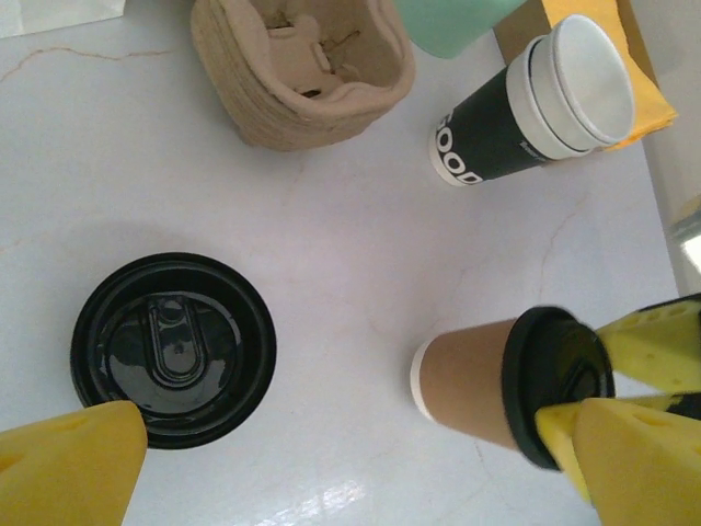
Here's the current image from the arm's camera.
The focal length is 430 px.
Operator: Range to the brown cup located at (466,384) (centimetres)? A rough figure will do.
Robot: 25
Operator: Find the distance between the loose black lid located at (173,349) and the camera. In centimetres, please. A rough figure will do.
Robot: 21
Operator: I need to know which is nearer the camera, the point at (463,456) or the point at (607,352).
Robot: point at (607,352)
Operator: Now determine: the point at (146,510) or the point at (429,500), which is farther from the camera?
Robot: point at (429,500)
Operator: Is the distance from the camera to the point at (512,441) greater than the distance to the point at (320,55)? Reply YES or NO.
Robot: NO.
